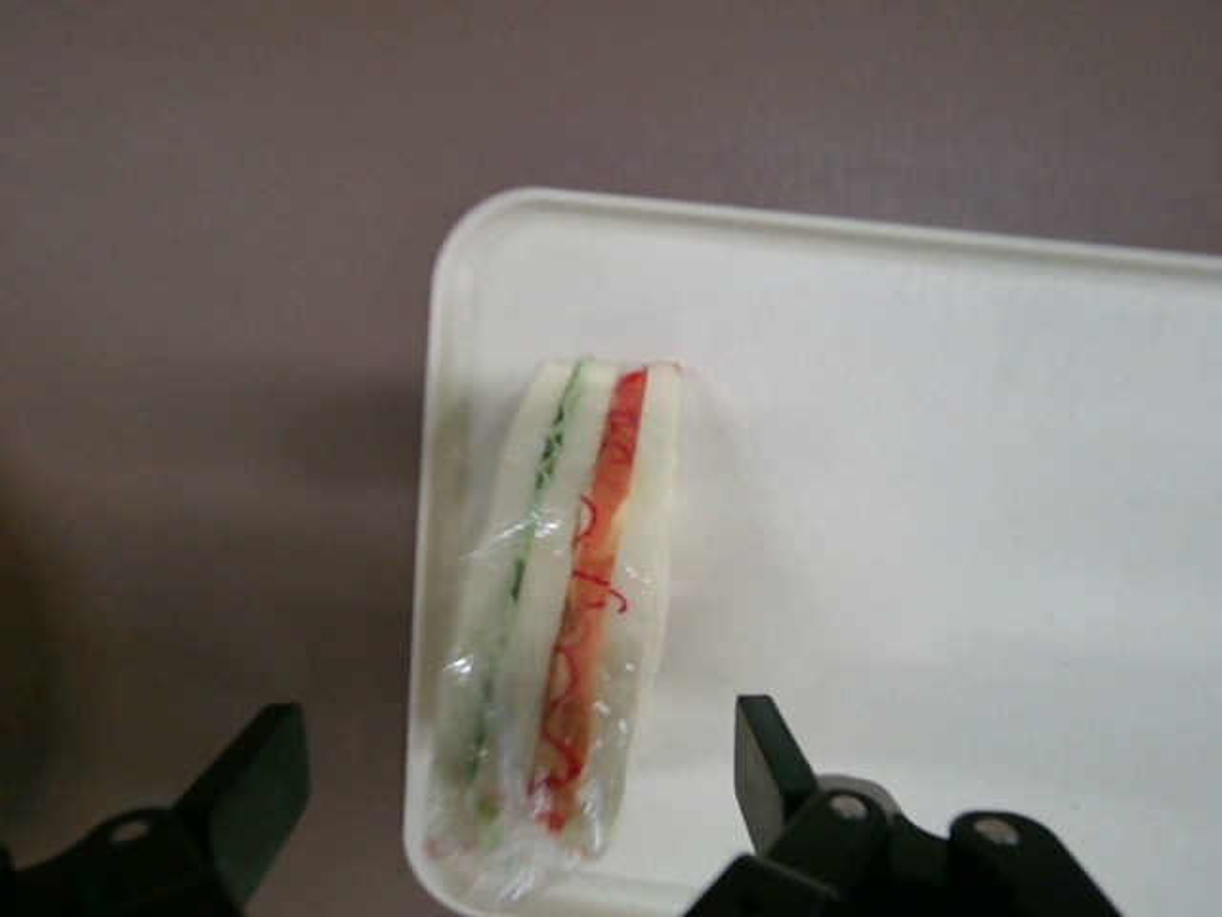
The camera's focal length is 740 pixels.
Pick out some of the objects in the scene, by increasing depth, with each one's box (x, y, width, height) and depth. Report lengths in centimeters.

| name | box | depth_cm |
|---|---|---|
| plastic wrapped sandwich | [430, 359, 250, 545] | 19.5 |
| white tray | [405, 191, 817, 726] | 25.1 |

